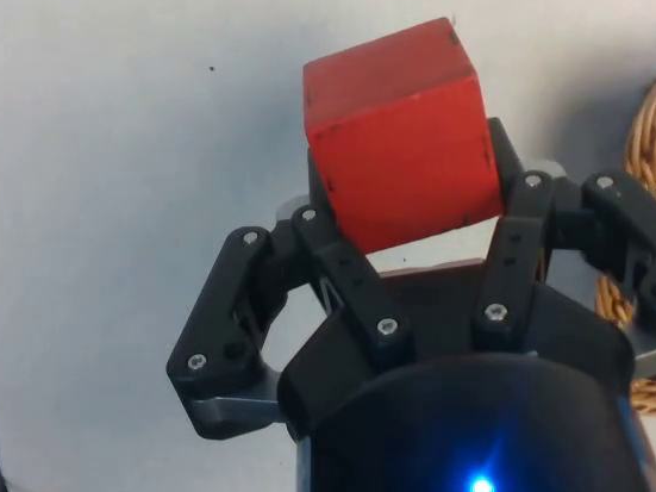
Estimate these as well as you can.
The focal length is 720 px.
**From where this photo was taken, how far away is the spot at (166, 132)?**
about 36.7 cm

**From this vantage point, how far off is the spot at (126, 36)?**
about 34.1 cm

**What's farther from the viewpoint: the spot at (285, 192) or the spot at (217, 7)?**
the spot at (285, 192)

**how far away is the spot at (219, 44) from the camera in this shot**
about 34.2 cm

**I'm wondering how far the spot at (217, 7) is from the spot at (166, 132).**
about 6.9 cm

